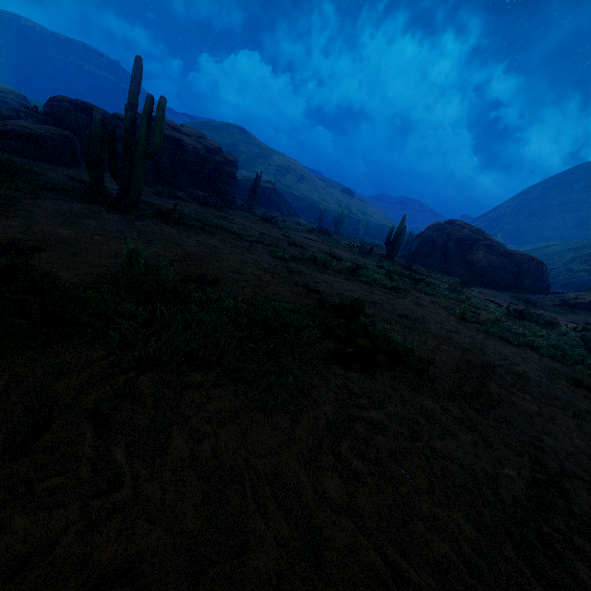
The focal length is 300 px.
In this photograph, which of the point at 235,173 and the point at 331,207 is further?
the point at 331,207

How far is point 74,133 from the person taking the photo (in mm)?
17406

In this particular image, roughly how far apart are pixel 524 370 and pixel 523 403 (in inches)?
65.7

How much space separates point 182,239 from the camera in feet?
22.0

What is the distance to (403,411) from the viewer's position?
254cm

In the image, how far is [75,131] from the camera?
1739cm

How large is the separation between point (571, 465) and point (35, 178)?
12.2 m

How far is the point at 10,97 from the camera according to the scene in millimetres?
33938

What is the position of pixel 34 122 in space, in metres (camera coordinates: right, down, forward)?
(-15.30, -10.15, 17.33)

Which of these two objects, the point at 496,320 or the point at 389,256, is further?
the point at 389,256

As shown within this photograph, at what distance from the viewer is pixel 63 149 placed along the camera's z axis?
44.0 feet

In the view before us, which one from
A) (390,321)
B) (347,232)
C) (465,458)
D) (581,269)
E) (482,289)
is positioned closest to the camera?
(465,458)

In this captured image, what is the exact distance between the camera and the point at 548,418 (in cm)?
330

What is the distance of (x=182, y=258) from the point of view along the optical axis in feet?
16.8

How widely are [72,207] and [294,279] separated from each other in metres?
5.12

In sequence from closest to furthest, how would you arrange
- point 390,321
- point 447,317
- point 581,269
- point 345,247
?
point 390,321 < point 447,317 < point 345,247 < point 581,269

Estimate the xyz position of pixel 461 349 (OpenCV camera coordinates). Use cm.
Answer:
(278, 91, 496)

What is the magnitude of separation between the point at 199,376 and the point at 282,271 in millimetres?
4545

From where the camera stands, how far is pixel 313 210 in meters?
63.7

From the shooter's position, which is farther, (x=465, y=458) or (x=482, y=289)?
(x=482, y=289)

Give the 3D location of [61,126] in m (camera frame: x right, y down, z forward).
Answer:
(-13.64, -9.82, 17.22)

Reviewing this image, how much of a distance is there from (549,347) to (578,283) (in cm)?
4012

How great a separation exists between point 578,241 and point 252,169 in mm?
66713
